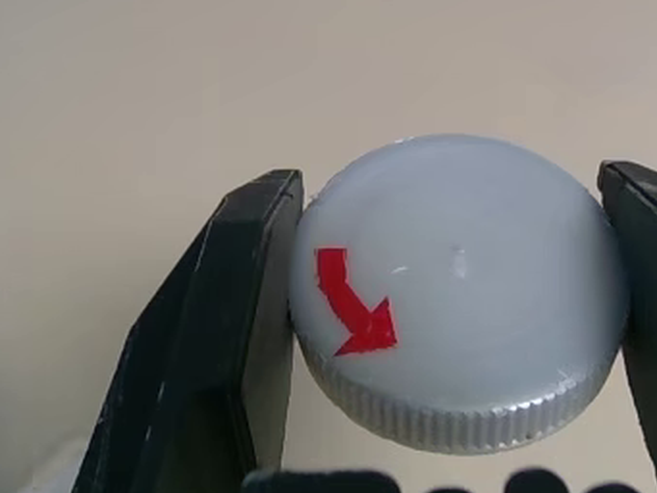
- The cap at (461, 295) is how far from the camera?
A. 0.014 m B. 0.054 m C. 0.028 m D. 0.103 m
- D
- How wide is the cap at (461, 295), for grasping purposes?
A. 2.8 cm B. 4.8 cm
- B
